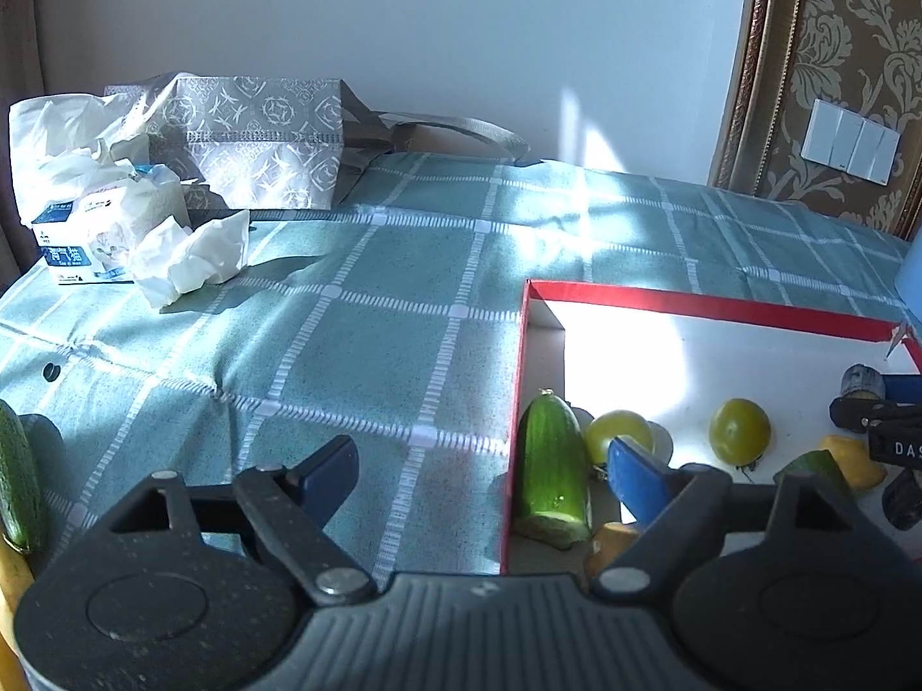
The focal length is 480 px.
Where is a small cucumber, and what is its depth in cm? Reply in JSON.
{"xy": [551, 508], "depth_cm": 17.7}
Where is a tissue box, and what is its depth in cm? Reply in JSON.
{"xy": [88, 237], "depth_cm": 28.9}
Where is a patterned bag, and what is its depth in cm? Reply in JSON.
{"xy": [271, 147], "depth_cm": 38.7}
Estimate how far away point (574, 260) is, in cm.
37.4
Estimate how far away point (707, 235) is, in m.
0.430
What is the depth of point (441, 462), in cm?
22.9
